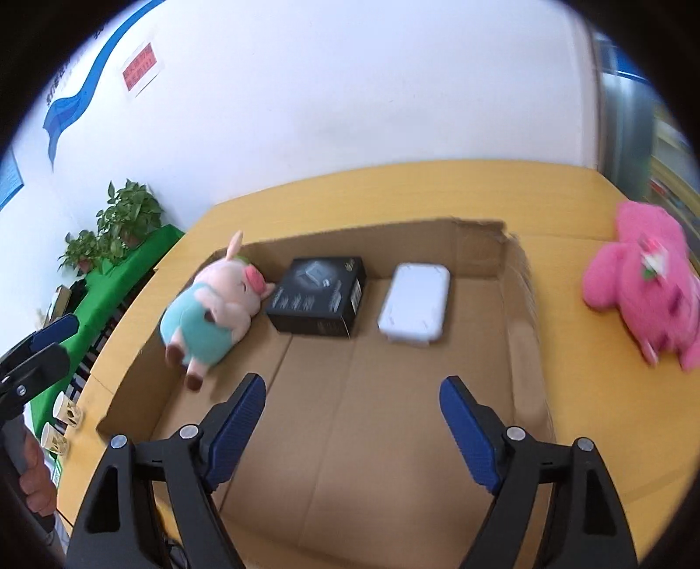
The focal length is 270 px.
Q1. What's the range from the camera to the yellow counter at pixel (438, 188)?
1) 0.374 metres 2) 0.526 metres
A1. 2) 0.526 metres

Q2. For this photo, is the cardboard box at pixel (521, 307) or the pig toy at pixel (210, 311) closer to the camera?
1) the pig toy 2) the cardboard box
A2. 2) the cardboard box

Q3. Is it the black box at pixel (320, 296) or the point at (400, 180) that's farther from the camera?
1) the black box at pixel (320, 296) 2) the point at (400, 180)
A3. 2) the point at (400, 180)

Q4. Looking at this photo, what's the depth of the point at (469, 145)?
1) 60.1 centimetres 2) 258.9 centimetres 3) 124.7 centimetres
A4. 1) 60.1 centimetres

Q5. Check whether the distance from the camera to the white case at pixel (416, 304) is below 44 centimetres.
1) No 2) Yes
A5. 2) Yes

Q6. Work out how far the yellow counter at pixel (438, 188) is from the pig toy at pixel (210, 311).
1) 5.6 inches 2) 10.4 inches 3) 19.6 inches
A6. 3) 19.6 inches

